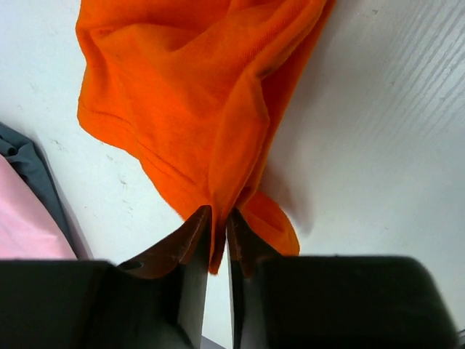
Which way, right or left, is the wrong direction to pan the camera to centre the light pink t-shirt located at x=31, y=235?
right

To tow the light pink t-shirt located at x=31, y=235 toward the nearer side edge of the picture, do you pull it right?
no

